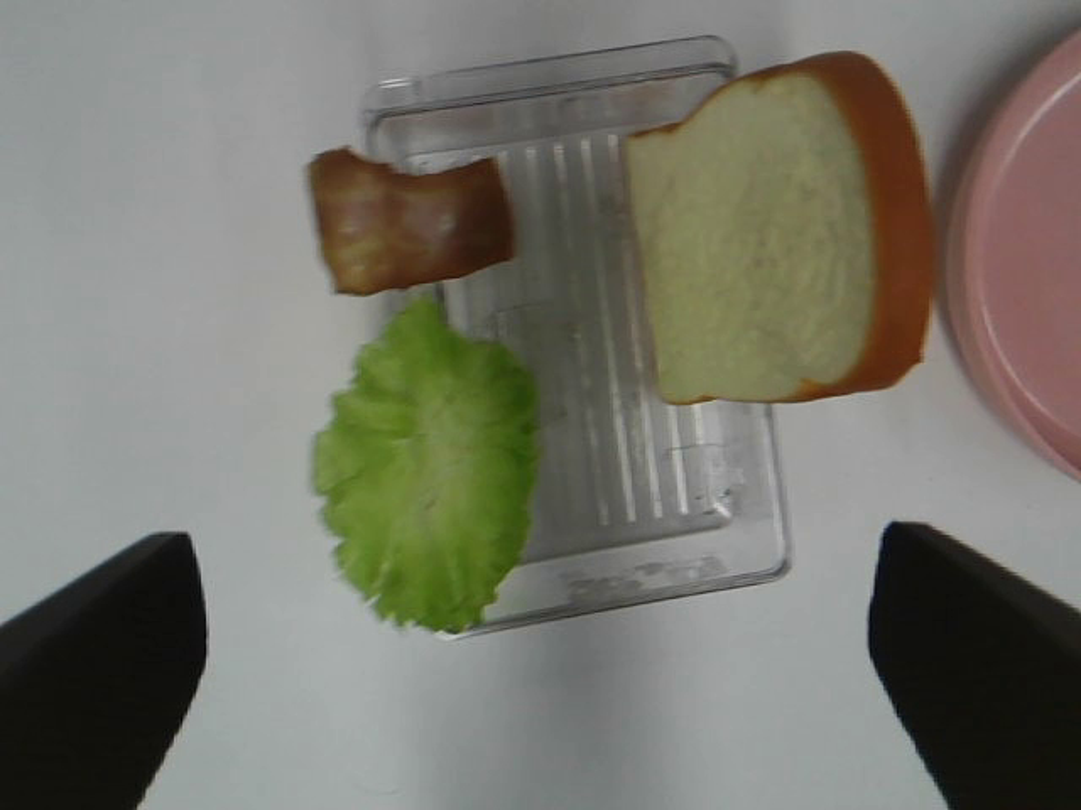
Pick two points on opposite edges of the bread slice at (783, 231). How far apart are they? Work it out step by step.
Physical size ~ 9.6 cm
Endpoints: (758, 73), (811, 398)
Apparent size = sqrt((811 - 758)**2 + (398 - 73)**2) = 329 px
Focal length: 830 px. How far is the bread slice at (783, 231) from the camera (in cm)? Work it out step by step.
Depth = focal length * physical size / apparent size = 830 * 9.6 / 329 = 24.2 cm
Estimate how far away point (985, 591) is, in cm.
9.6
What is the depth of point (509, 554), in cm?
32.8
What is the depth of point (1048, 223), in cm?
34.5
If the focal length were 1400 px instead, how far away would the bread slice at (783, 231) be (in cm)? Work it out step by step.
Depth = focal length * physical size / apparent size = 1400 * 9.6 / 329 = 40.9 cm
